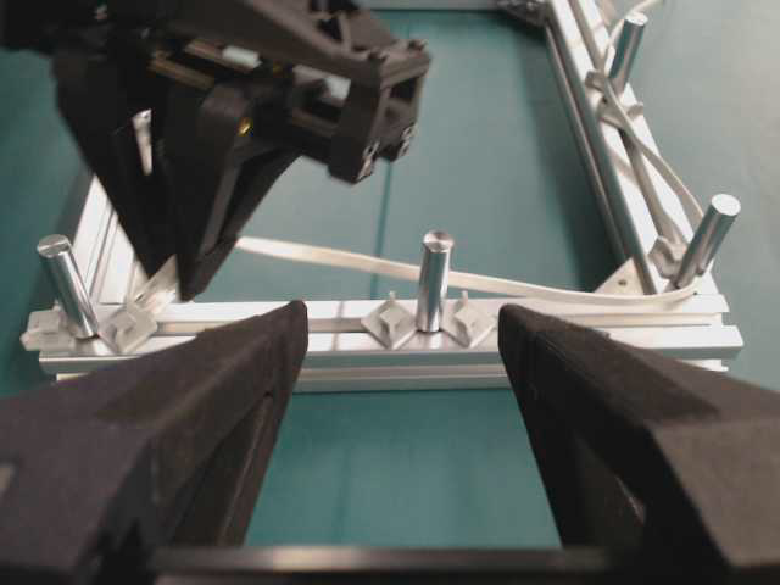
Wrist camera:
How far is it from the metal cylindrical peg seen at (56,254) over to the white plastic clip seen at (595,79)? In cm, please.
It comes to 33.1 cm.

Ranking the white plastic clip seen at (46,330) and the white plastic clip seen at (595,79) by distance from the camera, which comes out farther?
That's the white plastic clip seen at (595,79).

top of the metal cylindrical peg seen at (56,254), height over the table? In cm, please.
Its top is 8.6 cm up.

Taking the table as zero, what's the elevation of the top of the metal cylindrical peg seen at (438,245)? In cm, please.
It reaches 8.2 cm.

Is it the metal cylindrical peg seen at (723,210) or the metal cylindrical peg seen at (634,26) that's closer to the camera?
Should be the metal cylindrical peg seen at (723,210).

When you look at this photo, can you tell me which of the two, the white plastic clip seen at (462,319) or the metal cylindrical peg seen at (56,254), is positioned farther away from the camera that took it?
Probably the white plastic clip.

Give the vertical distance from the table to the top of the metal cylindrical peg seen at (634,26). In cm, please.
It reaches 8.4 cm.

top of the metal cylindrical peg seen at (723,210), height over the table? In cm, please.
It reaches 8.2 cm.

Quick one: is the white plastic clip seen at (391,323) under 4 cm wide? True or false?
true

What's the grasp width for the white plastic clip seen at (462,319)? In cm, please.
2.3 cm wide.

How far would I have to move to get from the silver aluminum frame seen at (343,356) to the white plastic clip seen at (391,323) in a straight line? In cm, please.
They're about 2.6 cm apart.

